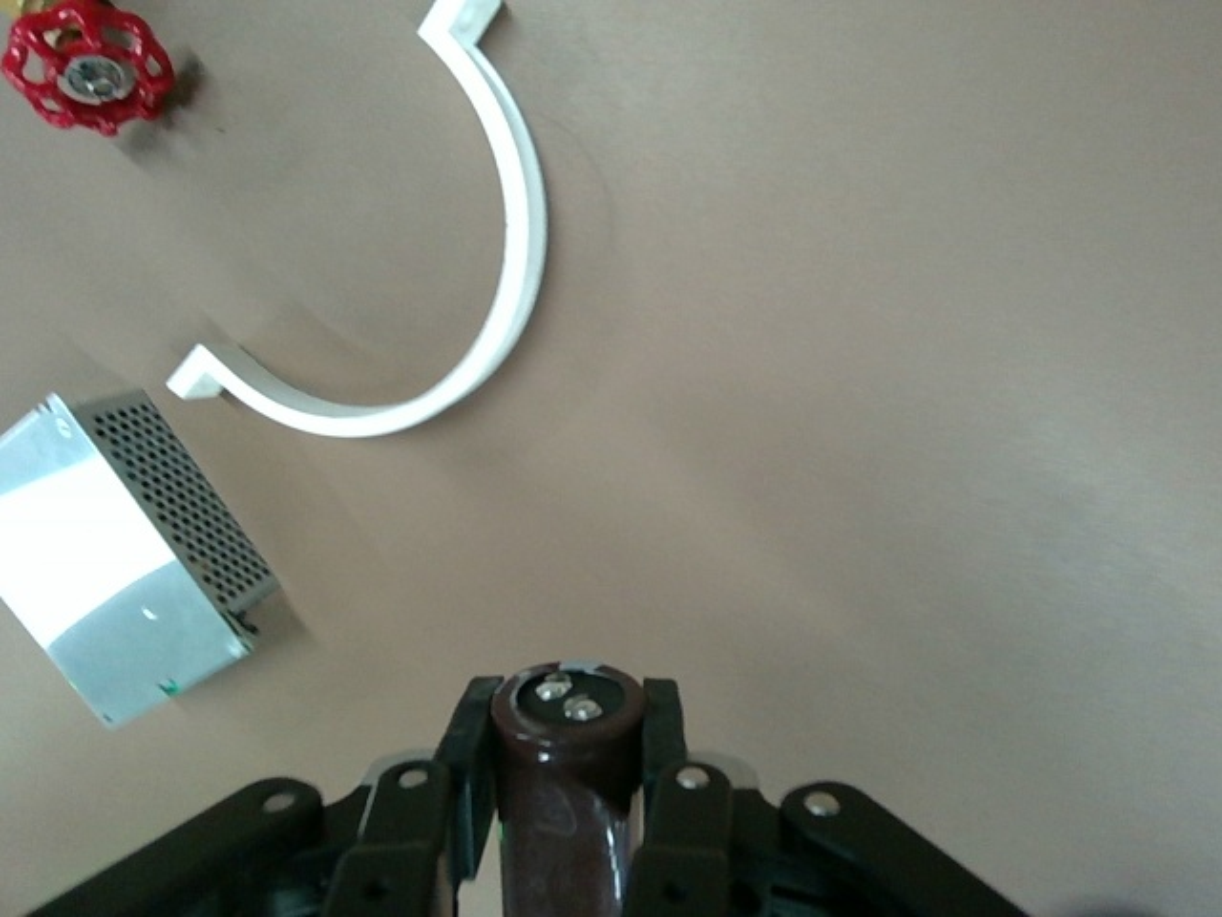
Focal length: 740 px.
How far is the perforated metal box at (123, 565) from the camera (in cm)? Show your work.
Physical size ~ 12.9 cm
Opposite edges: (21, 420), (201, 676)
Size in pixels = sqrt((201 - 21)**2 + (676 - 420)**2) = 313 px
Depth = focal length * physical size / size in pixels = 740 * 12.9 / 313 = 30.5 cm
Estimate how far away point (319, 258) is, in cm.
29.7
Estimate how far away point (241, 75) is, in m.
0.281
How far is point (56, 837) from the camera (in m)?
0.430
